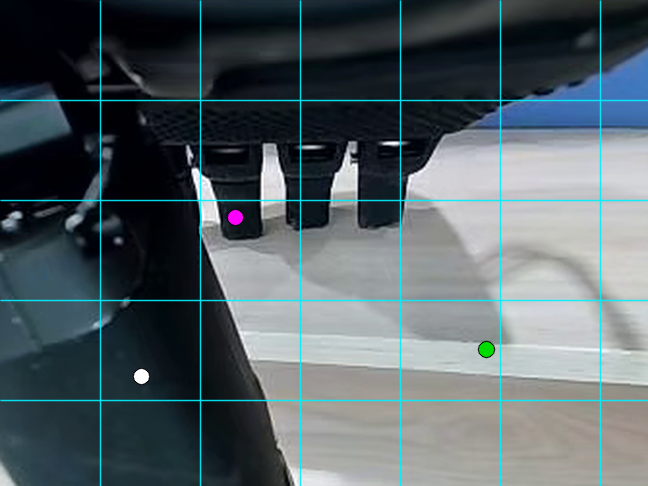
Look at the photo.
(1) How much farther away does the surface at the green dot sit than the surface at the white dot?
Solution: 9.2cm
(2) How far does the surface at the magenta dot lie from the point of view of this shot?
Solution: 17.4cm
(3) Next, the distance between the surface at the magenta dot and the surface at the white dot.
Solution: 11.6cm
